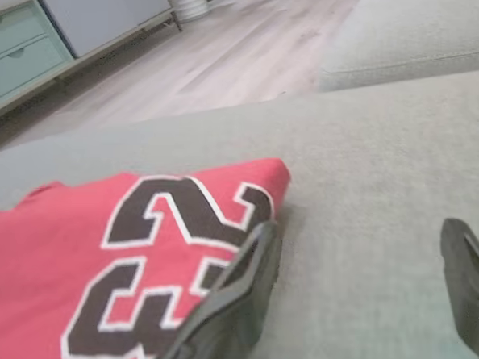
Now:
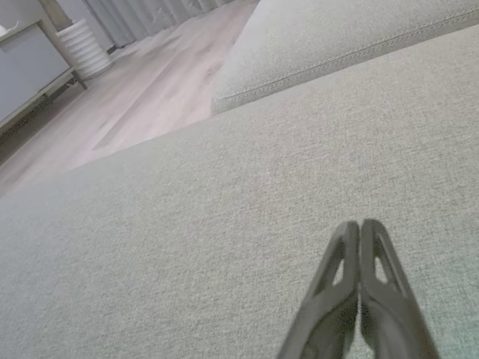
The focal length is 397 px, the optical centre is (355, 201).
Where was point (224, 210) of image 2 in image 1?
[367, 222]
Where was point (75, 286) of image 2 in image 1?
hidden
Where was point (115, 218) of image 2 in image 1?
hidden
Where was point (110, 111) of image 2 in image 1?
[200, 58]
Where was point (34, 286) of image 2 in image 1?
hidden
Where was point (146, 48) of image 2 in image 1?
[244, 2]
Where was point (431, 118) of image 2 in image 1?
out of view
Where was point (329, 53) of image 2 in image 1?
[464, 46]
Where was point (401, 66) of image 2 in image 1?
out of view
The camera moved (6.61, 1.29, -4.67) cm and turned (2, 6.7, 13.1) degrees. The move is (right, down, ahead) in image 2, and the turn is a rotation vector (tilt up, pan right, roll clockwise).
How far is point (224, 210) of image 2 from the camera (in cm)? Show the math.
In image 1: (367, 222)
Lens distortion: small
Without the rotation = (367, 222) rotated by (-2, -6.7, -13.1) degrees = (327, 238)
Disparity in x = 327 - 224 = 103 px
Pixels from centre = 327 - 355 = -28 px
Depth = (focal length × move right - pixels from centre × move ahead) / disparity = (397 × 6.61 - (-28) × (-4.67)) / 103 = (2624.17 - 130.76) / 103 = 2493.41 / 103 = 24.2 cm
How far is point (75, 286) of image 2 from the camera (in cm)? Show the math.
In image 1: hidden, so can't triangulate
Depth ≈ 23.7 cm
